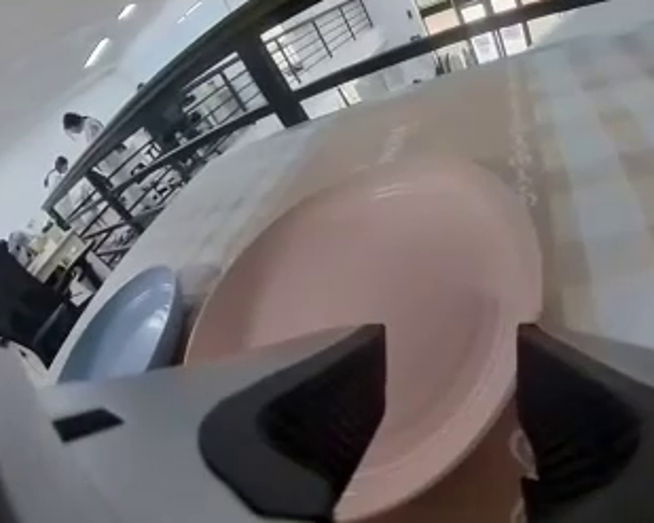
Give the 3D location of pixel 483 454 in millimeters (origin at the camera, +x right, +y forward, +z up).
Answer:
(62, 129, -91)

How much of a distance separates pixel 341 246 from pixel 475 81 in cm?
30.7

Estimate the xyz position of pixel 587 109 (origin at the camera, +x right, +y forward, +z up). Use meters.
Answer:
(0.230, 0.201, 0.132)

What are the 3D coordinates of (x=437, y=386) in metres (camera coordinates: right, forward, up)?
(0.053, 0.164, -0.068)

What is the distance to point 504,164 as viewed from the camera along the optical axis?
228mm

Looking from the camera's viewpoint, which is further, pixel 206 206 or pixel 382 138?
pixel 206 206

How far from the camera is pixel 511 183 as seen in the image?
210 mm

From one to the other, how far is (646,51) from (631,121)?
0.533 ft

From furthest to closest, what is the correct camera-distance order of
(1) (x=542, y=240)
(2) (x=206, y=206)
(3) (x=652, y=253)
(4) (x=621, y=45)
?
(2) (x=206, y=206) → (4) (x=621, y=45) → (1) (x=542, y=240) → (3) (x=652, y=253)

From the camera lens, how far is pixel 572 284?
141 millimetres

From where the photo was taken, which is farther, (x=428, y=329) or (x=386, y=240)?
(x=386, y=240)

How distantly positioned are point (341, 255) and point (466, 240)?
106 mm

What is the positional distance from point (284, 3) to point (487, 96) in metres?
0.50

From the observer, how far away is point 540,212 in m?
0.18

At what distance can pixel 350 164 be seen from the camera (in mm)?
387

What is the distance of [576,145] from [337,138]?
1.149 feet

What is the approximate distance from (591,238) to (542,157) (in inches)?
3.72

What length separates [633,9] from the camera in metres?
0.88

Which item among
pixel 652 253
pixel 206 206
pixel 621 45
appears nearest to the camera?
pixel 652 253

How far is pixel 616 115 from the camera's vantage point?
17.4 centimetres

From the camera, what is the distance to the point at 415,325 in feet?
0.64

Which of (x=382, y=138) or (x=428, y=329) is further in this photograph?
(x=382, y=138)

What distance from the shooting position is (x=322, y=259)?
0.904 ft
